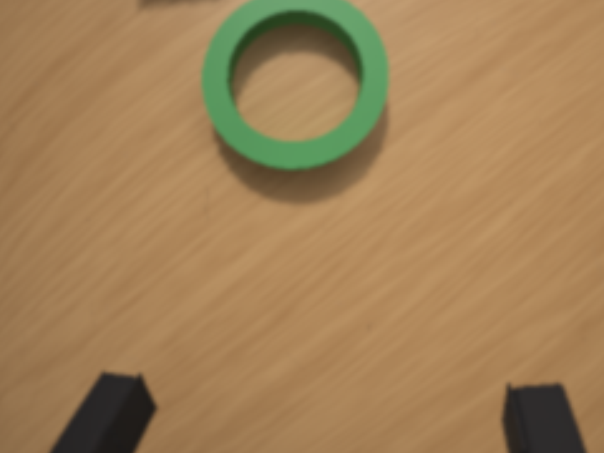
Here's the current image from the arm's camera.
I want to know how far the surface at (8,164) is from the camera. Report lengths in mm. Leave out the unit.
274
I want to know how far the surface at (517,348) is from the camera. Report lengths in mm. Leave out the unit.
284
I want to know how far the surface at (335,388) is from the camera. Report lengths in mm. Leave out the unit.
286
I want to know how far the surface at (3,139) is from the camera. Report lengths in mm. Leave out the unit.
272
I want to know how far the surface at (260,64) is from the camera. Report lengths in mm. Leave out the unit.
269
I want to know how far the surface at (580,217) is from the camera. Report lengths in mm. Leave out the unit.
276
